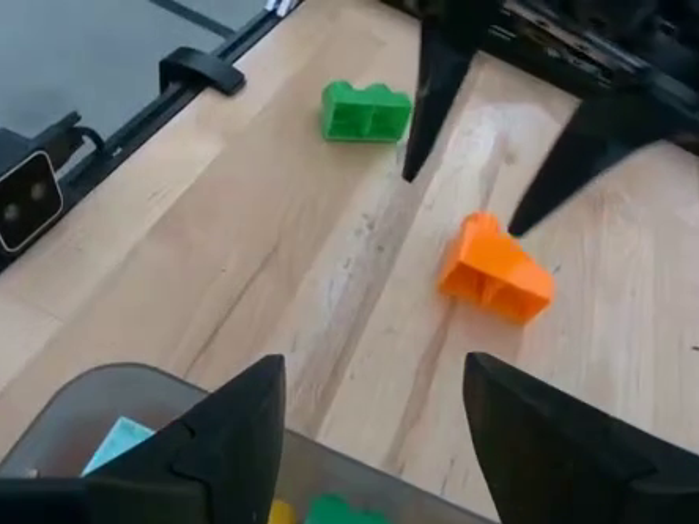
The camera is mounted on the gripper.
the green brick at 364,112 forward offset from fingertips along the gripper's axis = 30 cm.
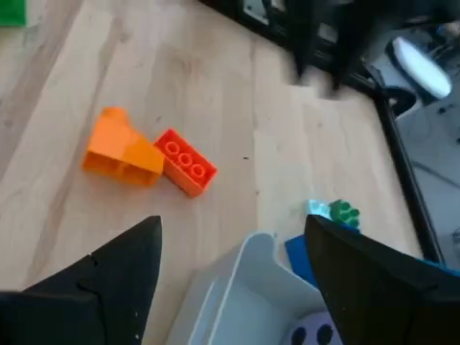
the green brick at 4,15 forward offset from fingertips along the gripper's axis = 22 cm.
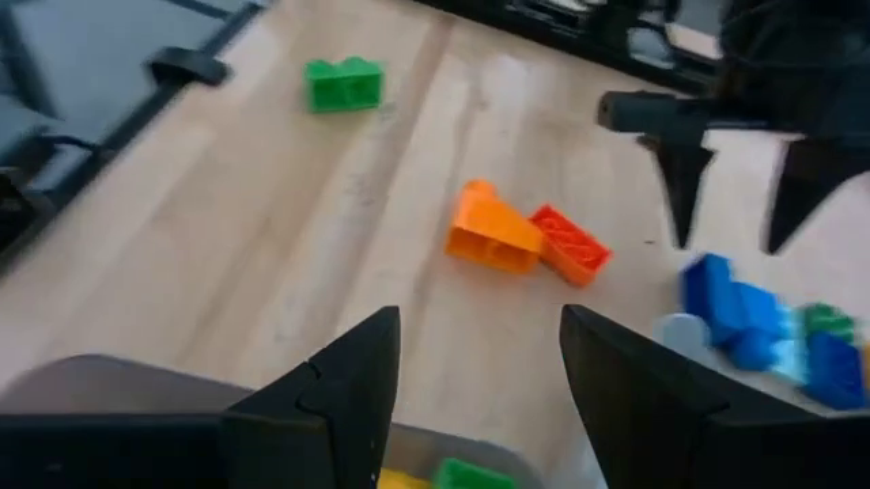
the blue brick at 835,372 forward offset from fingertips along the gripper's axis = 16 cm.
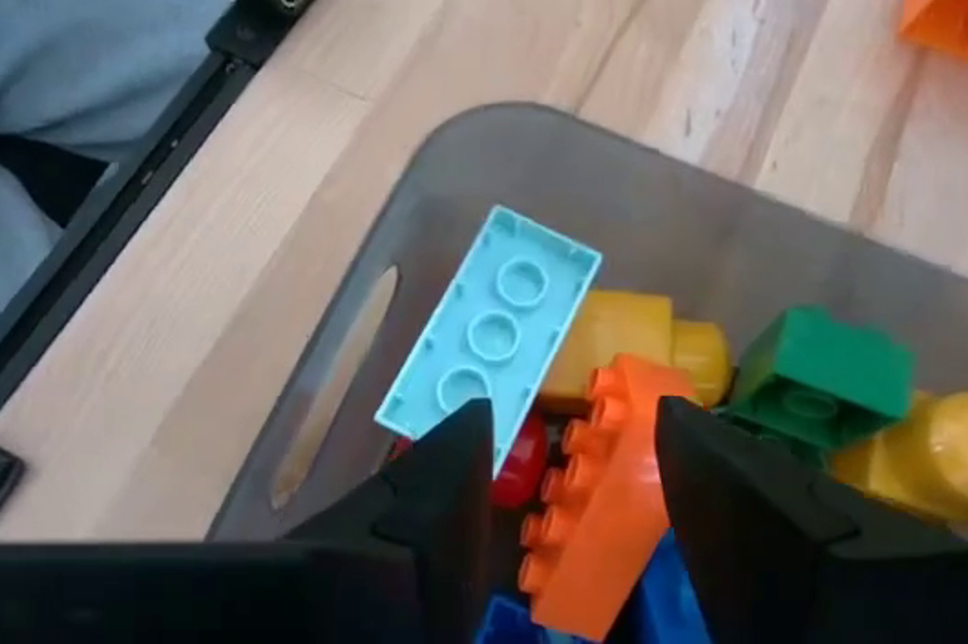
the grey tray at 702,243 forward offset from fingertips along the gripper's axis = 4 cm.
